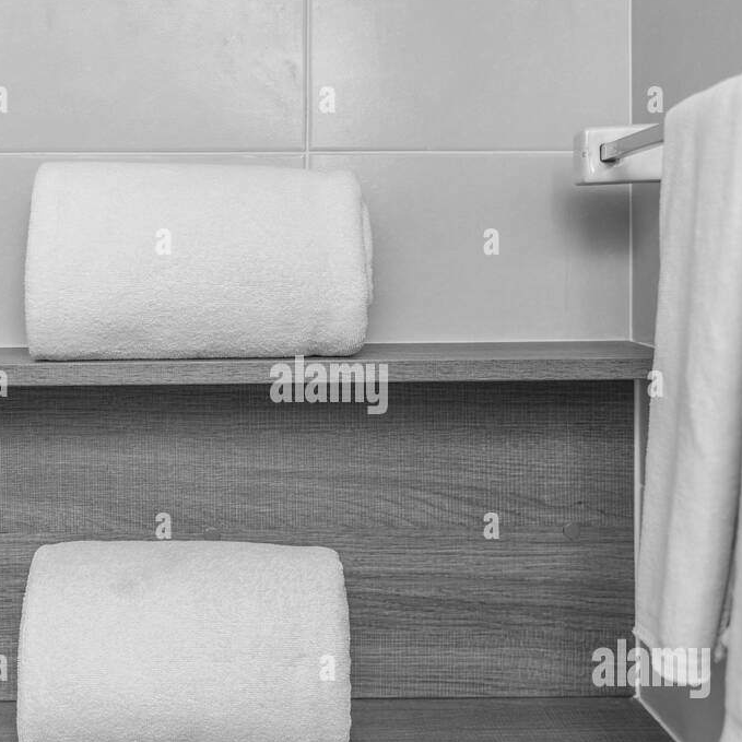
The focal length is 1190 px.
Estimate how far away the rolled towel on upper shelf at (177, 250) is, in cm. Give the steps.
Opposite edges: (25, 261), (372, 261)
Real size ≈ 27.7 cm
Size in pixels = 372 − 25 = 347 px
Depth = focal length × real size ÷ size in pixels = 1190 × 27.7 ÷ 347 = 95.0 cm
